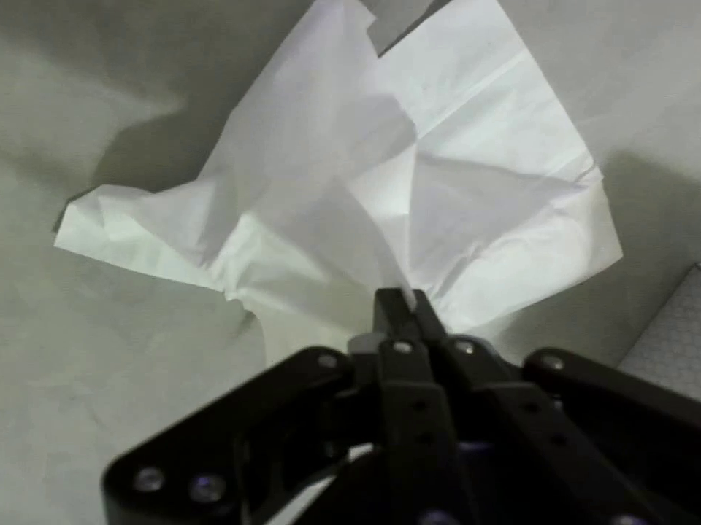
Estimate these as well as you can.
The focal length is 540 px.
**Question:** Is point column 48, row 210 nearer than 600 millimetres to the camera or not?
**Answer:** Yes

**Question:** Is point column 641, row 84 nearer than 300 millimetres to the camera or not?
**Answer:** Yes

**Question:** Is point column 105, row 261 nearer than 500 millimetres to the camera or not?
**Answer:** Yes

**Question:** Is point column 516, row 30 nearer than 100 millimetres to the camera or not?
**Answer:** No

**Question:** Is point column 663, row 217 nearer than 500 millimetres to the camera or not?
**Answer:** Yes

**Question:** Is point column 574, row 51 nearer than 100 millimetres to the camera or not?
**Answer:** No

